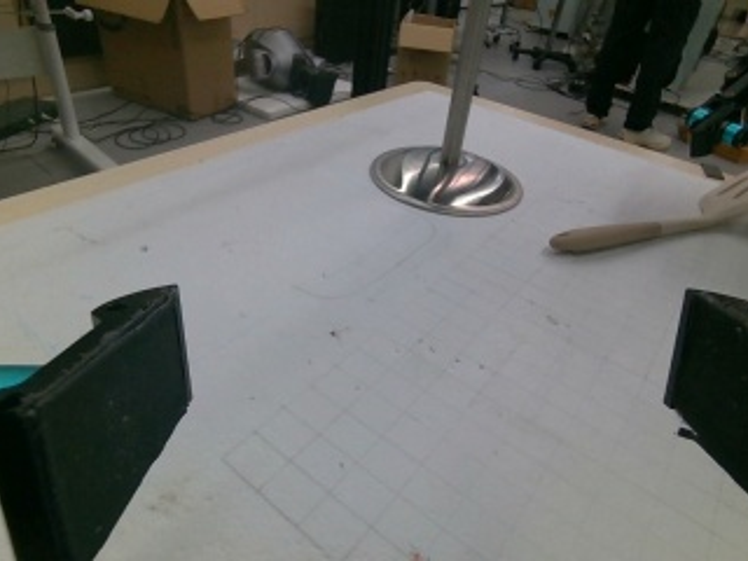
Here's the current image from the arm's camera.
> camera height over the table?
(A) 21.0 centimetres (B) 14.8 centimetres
(A)
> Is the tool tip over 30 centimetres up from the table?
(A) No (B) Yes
(A)
